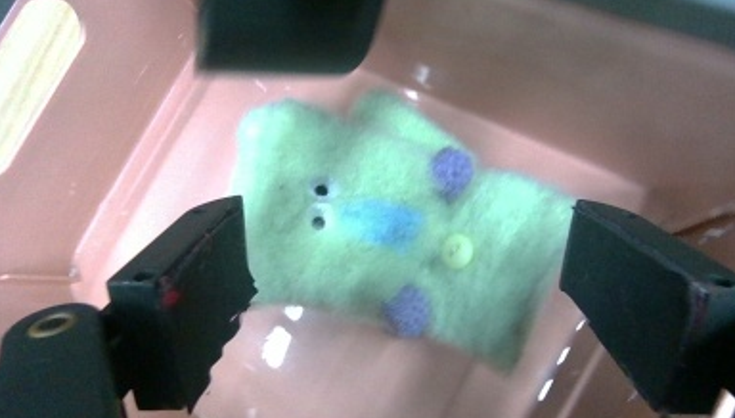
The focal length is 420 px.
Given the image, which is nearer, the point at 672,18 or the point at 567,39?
the point at 672,18

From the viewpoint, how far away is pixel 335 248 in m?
0.134

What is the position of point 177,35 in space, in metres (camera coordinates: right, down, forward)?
(-0.099, -0.090, 0.215)

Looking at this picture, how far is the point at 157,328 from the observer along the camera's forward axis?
0.065 metres

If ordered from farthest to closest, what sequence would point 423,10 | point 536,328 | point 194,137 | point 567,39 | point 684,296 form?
1. point 194,137
2. point 536,328
3. point 423,10
4. point 567,39
5. point 684,296

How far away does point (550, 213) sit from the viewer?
0.397 ft

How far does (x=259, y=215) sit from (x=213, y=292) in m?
0.058

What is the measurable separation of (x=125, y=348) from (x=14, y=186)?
0.170 metres

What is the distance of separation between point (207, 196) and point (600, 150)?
0.172 meters

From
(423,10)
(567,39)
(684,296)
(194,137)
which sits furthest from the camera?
(194,137)

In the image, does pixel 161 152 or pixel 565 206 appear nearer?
pixel 565 206

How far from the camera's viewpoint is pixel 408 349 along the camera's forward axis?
162mm

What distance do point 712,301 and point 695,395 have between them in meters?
0.018

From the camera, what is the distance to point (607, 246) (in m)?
0.083

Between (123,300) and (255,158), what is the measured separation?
79 millimetres

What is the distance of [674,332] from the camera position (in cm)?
6.6

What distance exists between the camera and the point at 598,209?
0.089 m

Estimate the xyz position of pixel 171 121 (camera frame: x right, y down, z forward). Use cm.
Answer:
(-10.5, -4.7, 22.1)

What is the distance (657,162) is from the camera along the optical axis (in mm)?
132

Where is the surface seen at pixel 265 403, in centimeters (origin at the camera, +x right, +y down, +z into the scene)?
(-4.3, 8.2, 17.4)

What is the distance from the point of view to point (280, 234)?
135 mm

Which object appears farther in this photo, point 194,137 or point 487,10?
point 194,137

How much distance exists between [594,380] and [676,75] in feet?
0.329
